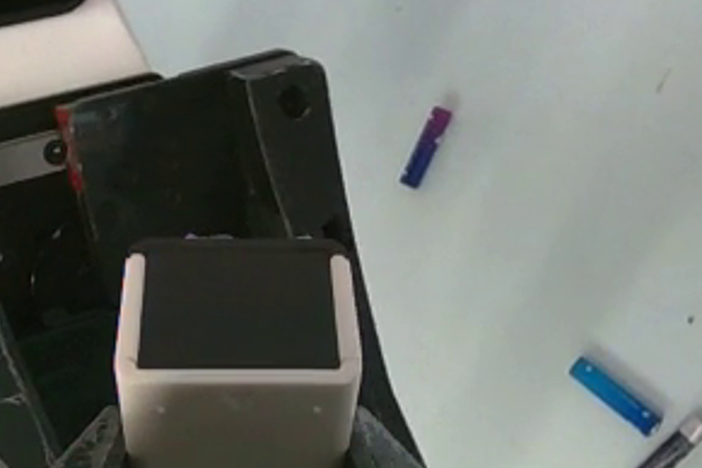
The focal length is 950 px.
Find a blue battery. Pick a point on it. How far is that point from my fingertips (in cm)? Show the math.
Where the fingertips would meet: pixel (239, 419), depth ~ 14.9 cm
Blue battery: pixel (626, 404), depth ~ 40.3 cm
Ahead = object depth - fingertip depth = 40.3 - 14.9 = 25.4 cm
Right of the fingertips ~ 16.4 cm
Down from the fingertips ~ 2.3 cm
Total distance = sqrt(ahead**2 + right**2 + down**2) = sqrt(25.4**2 + 16.4**2 + 2.3**2) = 30.3 cm
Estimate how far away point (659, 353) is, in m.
0.40
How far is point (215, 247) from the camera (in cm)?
12.6
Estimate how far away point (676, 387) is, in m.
0.39
